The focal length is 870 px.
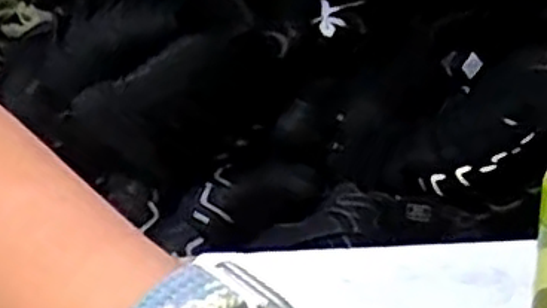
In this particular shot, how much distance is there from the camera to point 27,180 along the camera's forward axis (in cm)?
30.9

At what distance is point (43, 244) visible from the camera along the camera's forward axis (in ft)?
0.932

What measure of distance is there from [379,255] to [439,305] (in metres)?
0.097

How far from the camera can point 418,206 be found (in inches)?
61.48

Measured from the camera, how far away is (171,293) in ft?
0.841

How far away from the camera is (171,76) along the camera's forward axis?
1848mm

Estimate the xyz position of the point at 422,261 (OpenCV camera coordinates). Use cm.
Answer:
(16.0, 11.5, 92.3)

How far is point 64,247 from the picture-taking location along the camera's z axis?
283mm

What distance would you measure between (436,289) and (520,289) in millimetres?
89

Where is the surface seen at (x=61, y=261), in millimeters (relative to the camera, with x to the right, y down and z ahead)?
(-65, 33, 280)

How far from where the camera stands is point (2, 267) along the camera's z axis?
11.33 inches

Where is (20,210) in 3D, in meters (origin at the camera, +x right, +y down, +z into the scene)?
(-0.081, 0.019, 0.294)

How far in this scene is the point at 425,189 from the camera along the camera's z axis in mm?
1695

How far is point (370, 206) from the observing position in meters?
1.604

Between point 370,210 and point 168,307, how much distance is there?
137.2 centimetres
